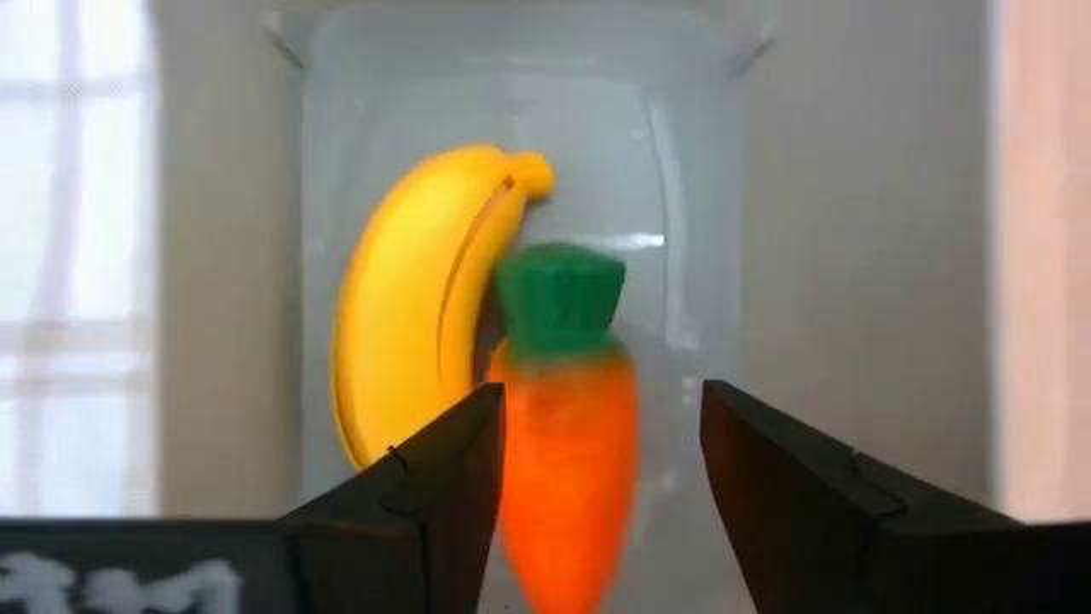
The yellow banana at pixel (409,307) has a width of 1.2 in.
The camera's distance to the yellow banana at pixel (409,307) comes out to 4.8 in.
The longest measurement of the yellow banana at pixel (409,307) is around 3.2 in.
